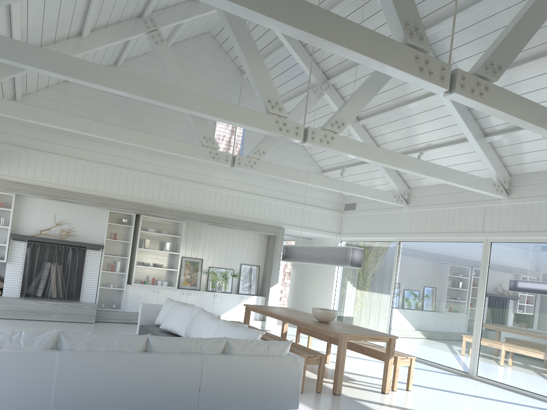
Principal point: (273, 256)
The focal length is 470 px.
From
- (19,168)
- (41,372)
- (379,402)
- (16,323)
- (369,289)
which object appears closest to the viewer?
(41,372)

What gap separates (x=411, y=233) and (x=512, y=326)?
112 inches

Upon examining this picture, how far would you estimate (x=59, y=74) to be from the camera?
4.61 m

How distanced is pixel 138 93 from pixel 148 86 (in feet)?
0.45

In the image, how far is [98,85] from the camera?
480 cm

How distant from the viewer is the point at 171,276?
10390 mm

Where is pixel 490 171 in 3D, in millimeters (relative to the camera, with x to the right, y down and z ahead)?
(3554, -1396, 7725)

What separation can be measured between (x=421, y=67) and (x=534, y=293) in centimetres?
499

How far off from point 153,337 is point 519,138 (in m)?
6.18

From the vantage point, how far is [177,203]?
9.91 metres

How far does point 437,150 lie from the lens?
838cm

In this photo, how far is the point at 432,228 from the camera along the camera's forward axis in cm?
919

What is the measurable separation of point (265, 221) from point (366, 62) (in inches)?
291

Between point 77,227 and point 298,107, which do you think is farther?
point 77,227

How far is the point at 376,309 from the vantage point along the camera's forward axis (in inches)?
411

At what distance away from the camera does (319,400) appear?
543 cm

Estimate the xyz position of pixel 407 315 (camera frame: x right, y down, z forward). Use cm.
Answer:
(272, 119, 954)

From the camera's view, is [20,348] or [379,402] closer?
[20,348]

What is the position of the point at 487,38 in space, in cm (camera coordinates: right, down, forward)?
(284, -289, 625)

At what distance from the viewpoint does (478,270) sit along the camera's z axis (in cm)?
819

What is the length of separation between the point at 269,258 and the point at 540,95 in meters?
6.40

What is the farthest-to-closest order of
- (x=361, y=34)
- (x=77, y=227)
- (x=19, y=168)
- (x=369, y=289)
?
(x=369, y=289)
(x=77, y=227)
(x=19, y=168)
(x=361, y=34)
